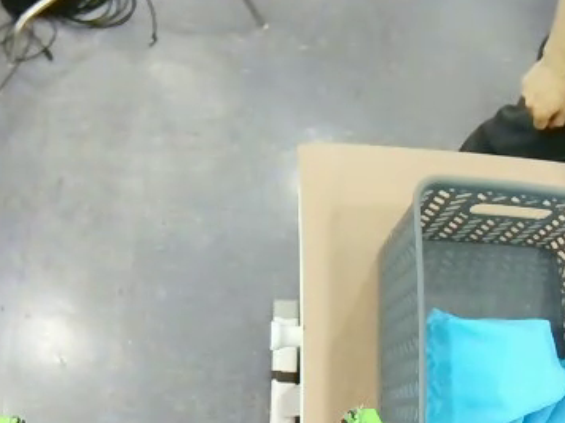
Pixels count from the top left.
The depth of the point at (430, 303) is 0.53 meters.
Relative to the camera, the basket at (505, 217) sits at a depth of 0.50 meters.
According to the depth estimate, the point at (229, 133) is 1.53 meters from the camera.
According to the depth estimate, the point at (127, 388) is 1.27 meters from the camera.
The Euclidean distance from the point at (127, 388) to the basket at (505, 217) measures 1.04 meters.
